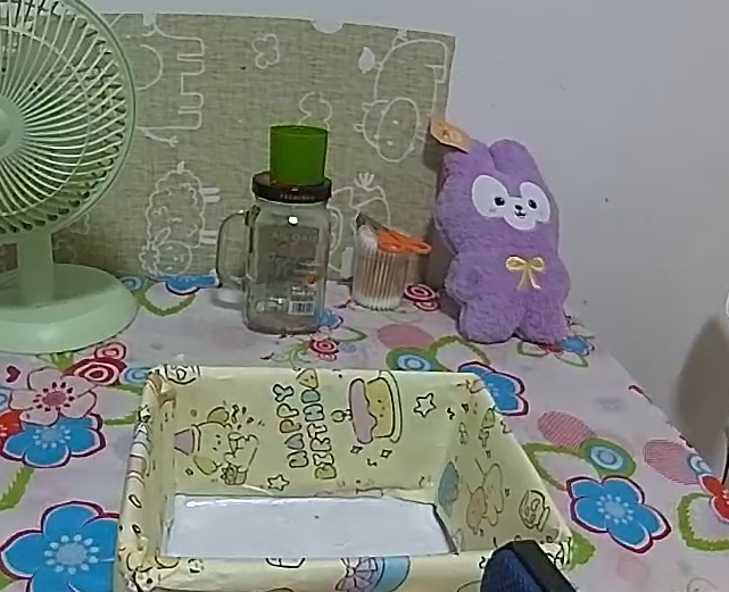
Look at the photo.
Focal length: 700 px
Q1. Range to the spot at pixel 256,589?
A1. Around 25.1cm.

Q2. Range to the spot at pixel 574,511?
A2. Around 45.7cm.

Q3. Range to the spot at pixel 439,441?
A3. Around 42.0cm.

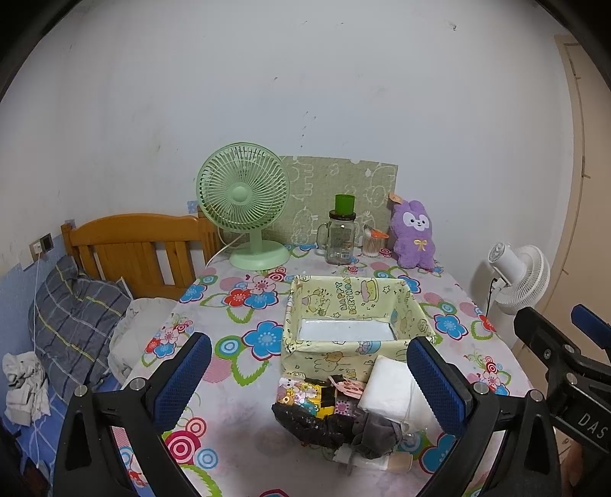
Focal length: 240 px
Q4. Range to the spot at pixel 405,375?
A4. Around 22.8cm.

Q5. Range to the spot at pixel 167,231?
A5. Around 71.0cm.

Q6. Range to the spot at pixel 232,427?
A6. Around 23.6cm.

